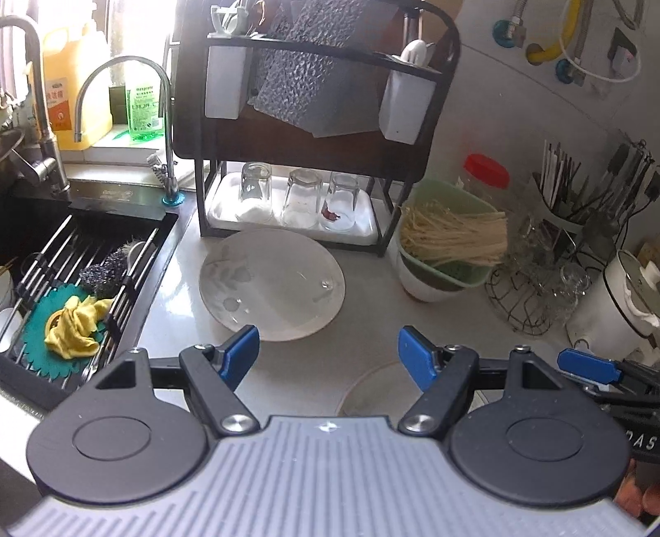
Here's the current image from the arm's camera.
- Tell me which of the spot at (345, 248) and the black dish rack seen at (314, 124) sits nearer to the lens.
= black dish rack seen at (314, 124)
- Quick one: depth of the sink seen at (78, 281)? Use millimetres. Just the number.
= 419
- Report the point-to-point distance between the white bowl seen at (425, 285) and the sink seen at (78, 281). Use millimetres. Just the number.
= 573
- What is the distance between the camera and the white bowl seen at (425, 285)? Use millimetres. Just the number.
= 387
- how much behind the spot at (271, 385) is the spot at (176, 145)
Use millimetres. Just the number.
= 110
